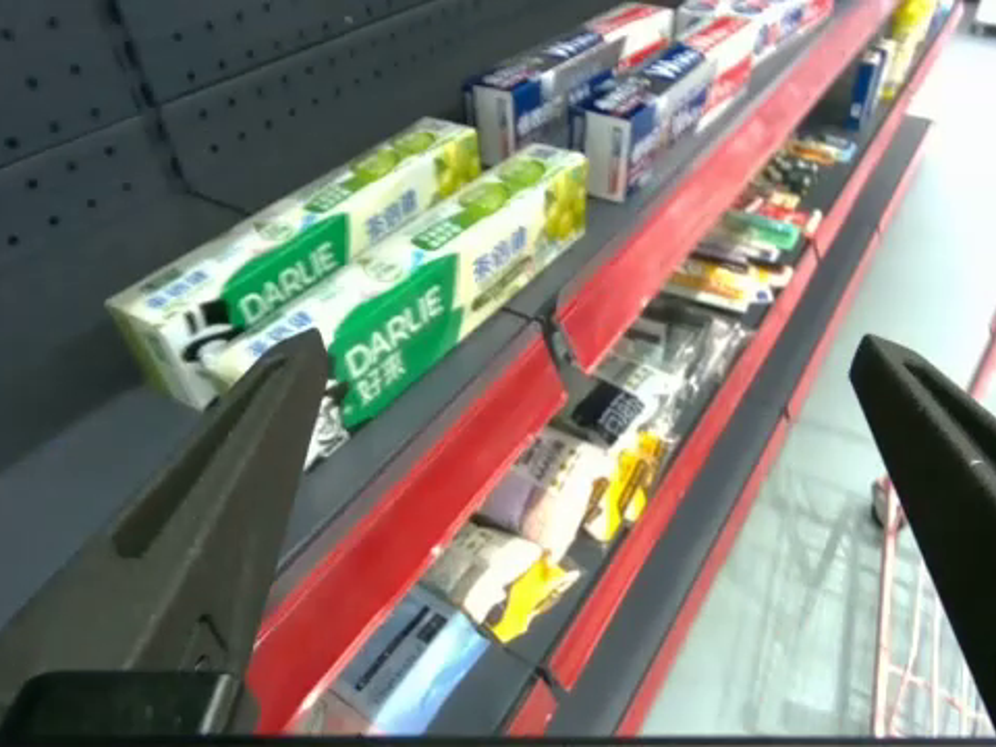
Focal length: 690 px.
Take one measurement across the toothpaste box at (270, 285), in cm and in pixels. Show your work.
Real size ~ 21.8 cm
Endpoints: (140, 361), (478, 166)
Size in the image = sqrt((478 - 140)**2 + (361 - 166)**2) = 390 px
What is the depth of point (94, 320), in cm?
38.1
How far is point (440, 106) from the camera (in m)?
0.614
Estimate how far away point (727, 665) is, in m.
1.167
